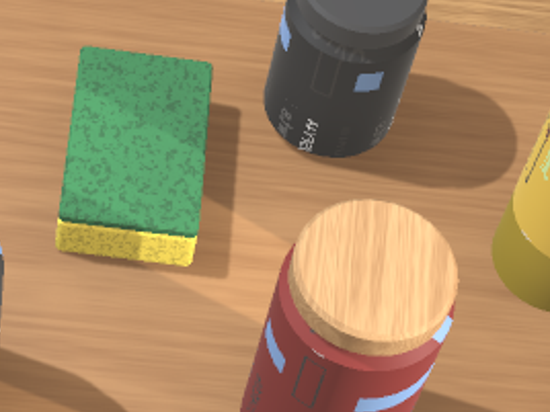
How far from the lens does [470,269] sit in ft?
3.064

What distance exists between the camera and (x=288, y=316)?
0.770m

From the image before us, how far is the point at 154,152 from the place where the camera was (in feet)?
2.971

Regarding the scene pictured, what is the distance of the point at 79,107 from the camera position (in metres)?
0.913

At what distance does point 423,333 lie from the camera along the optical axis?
755 millimetres

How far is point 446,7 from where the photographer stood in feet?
6.769

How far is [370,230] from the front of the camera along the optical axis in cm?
77.4
